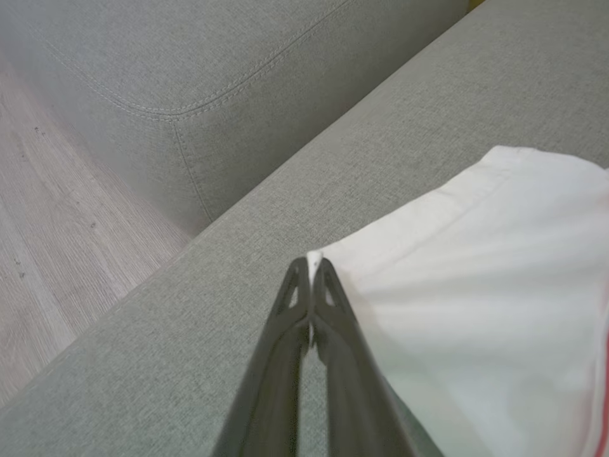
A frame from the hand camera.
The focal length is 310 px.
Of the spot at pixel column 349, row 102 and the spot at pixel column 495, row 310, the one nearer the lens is the spot at pixel column 495, row 310.
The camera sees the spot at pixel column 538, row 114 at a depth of 18.9 centimetres.
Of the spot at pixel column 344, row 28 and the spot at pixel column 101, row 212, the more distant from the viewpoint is the spot at pixel column 101, row 212.
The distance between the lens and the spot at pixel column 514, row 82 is 20.7 centimetres.
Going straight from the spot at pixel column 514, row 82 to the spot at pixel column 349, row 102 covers 19.0 centimetres.
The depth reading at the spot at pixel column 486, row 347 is 13.1 centimetres.
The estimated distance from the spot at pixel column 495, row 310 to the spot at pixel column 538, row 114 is 13.4 centimetres.
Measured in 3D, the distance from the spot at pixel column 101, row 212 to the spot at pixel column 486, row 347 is 71.1 centimetres.
